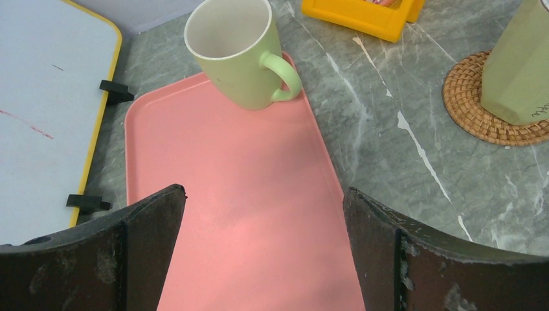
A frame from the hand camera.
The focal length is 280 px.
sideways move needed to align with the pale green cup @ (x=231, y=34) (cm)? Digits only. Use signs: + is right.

-3.9

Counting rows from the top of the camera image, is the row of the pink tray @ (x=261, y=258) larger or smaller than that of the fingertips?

larger

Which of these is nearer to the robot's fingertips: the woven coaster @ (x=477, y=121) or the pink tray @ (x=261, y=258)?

pink tray

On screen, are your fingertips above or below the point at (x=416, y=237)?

above

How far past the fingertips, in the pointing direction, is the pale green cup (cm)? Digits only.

19.7

